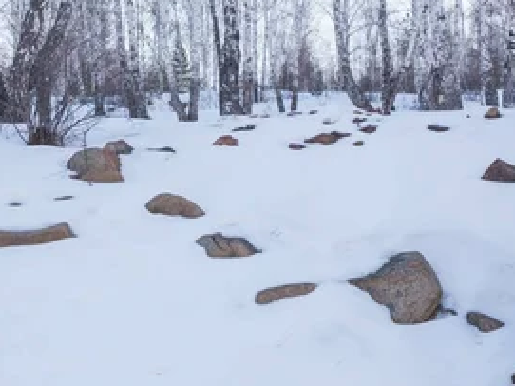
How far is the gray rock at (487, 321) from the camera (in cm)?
281.8
